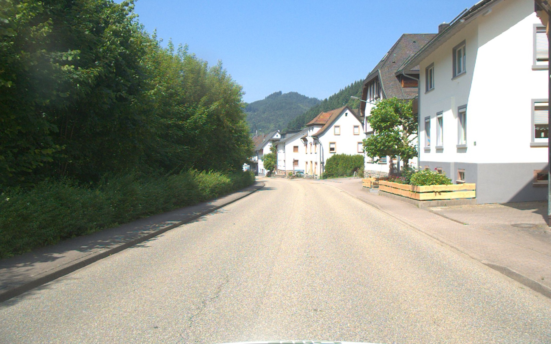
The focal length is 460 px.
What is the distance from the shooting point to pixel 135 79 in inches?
650

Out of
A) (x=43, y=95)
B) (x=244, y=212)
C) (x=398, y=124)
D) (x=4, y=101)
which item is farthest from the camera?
(x=398, y=124)

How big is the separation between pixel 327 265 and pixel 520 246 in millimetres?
4551

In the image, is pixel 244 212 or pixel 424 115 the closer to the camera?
pixel 244 212

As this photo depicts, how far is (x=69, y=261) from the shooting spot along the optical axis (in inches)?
333

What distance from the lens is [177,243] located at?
10975 mm

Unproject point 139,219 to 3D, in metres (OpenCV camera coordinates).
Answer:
(-4.81, 1.65, 15.92)

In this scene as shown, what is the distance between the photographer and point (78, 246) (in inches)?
396

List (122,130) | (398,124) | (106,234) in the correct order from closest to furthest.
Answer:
(106,234)
(122,130)
(398,124)

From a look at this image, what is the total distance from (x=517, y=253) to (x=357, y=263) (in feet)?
10.8

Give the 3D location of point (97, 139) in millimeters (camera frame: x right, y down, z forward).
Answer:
(-6730, -1037, 17064)

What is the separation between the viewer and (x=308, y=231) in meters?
12.1

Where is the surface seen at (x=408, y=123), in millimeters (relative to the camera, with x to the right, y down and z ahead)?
(9238, -3113, 33234)

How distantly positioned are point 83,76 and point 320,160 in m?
67.5

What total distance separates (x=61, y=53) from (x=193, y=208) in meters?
9.58

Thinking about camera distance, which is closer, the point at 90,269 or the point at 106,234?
the point at 90,269

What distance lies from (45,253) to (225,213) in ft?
31.2

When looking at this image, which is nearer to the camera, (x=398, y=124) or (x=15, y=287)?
(x=15, y=287)

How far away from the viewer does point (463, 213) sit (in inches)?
628

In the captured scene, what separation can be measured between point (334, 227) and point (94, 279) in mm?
7319

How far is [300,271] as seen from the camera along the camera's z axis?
285 inches

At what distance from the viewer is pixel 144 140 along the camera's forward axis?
21.1 metres

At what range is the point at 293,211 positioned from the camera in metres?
17.8
